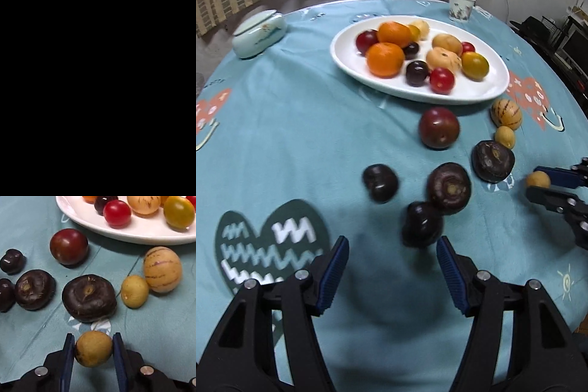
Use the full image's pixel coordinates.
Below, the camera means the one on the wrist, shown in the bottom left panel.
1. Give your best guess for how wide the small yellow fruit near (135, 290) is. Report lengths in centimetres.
Around 2.5 cm across.
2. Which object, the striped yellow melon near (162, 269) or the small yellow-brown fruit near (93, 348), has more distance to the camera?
The striped yellow melon, by depth.
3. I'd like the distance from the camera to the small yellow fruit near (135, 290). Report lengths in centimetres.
Roughly 14.0 cm.
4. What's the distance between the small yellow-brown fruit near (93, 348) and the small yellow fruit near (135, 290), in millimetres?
Roughly 61 mm.
